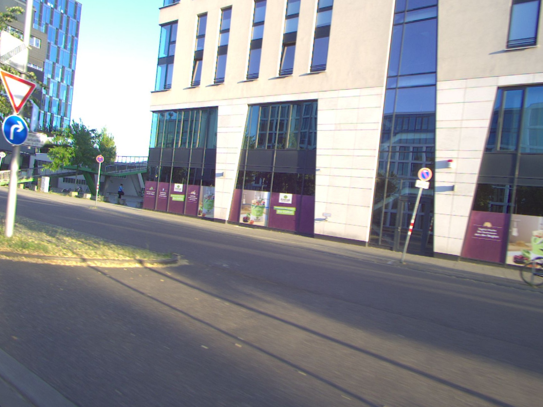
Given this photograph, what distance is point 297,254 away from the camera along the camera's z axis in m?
11.4

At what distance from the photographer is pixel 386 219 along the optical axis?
18.3 metres

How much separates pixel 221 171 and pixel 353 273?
1287cm

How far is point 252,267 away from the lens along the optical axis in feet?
27.9

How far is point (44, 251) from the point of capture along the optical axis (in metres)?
6.55

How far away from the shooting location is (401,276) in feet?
30.5

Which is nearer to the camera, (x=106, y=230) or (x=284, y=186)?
(x=106, y=230)

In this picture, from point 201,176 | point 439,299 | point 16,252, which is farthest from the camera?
point 201,176

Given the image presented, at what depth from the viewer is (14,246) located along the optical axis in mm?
6541

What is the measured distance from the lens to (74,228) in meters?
11.6

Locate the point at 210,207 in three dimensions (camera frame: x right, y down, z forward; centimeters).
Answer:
(-376, 26, 2069)

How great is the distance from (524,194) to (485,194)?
1.26 m

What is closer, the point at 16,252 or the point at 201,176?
the point at 16,252

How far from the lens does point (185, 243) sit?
1114cm

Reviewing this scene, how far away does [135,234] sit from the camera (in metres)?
11.9

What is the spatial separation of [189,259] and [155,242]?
2.60 meters

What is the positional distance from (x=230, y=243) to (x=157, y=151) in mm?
13920

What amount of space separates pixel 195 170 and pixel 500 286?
17.1 metres

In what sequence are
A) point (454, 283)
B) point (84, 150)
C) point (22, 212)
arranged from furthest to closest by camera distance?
point (84, 150), point (22, 212), point (454, 283)

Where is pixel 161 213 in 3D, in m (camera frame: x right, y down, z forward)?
(-7.56, 0.63, 22.88)

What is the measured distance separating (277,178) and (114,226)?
337 inches

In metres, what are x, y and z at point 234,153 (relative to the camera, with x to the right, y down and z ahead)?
(-2.18, -2.80, 19.74)
